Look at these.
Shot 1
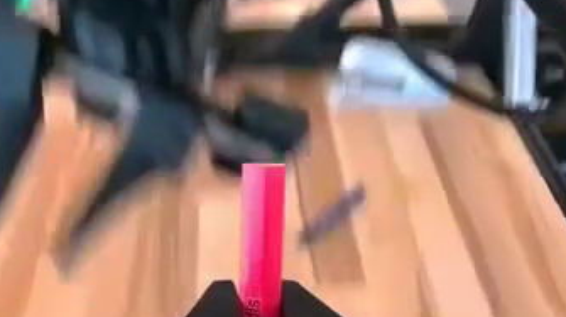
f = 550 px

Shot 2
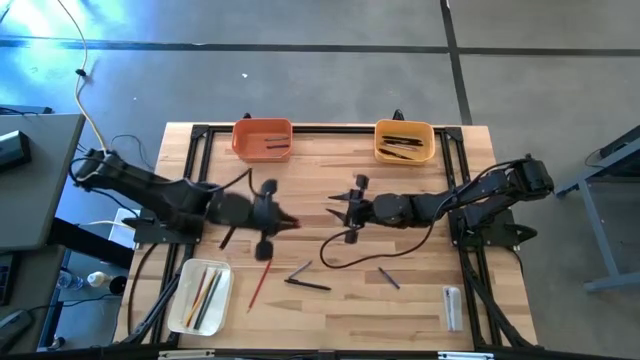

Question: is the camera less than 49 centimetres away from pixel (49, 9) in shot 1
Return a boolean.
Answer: True

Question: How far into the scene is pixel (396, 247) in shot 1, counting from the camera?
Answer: 47 centimetres.

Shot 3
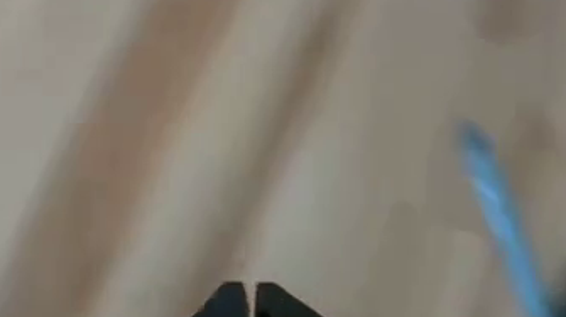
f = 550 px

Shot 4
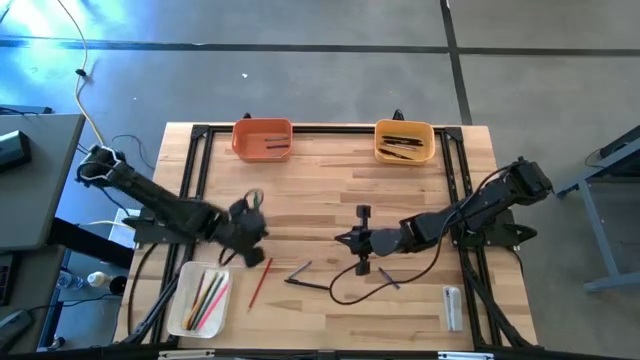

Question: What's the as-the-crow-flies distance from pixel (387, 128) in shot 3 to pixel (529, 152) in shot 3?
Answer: 7 centimetres.

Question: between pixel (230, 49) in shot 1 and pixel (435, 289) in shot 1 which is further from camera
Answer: Pixel (230, 49) in shot 1.

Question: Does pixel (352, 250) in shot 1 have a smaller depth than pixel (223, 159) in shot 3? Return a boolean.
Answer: False

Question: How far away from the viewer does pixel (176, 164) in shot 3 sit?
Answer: 23 centimetres.

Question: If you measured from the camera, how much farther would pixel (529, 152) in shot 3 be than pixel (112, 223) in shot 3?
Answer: 5 centimetres.

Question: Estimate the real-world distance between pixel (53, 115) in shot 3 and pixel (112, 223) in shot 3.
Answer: 6 centimetres.

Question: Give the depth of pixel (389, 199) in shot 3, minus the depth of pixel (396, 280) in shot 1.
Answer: -20 centimetres.

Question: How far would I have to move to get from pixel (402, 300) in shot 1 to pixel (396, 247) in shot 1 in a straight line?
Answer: 5 centimetres.

